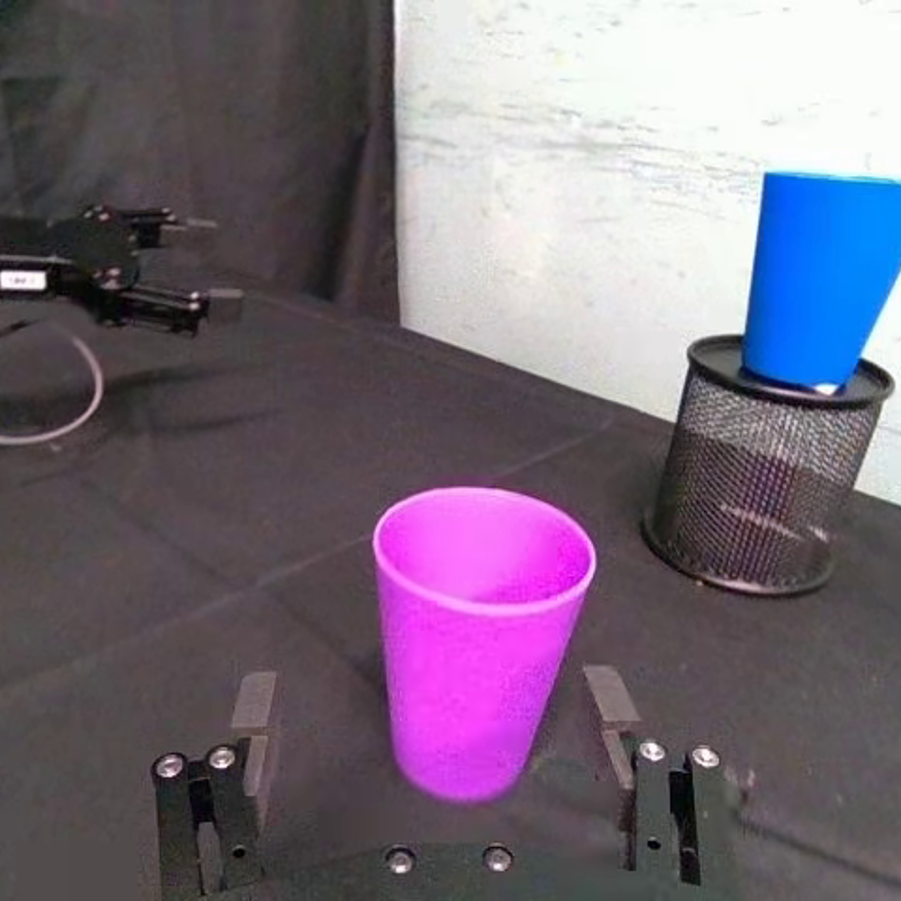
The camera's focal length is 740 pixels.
How far should the jaws open to grab the purple cup @ (483, 567)? I need it in inches. Number only.
Answer:
2.0
Please tell me the depth of the purple cup @ (483, 567) as seen from the camera. I need it in inches. Number only.
Answer:
9.6
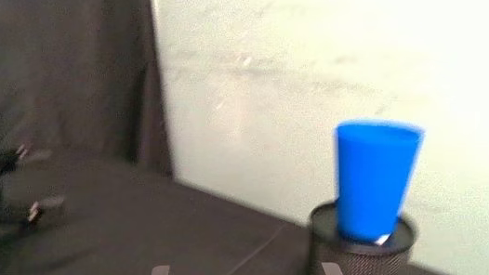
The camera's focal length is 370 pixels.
How far should the jaws open to grab the blue cup @ (377, 151)? I need it in inches. Number only.
Answer:
1.9
Please tell me the depth of the blue cup @ (377, 151) as seen from the camera. I need it in inches. Number only.
Answer:
9.9
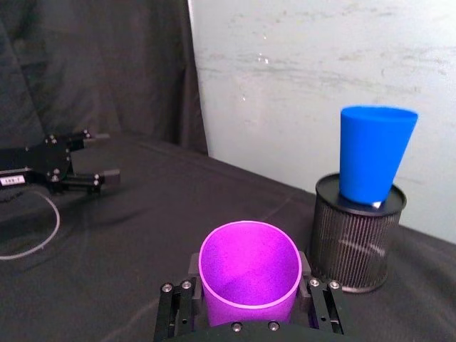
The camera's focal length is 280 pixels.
Please tell me the depth of the purple cup @ (251, 267) as seen from the camera. I need it in inches. Number only.
Answer:
6.8
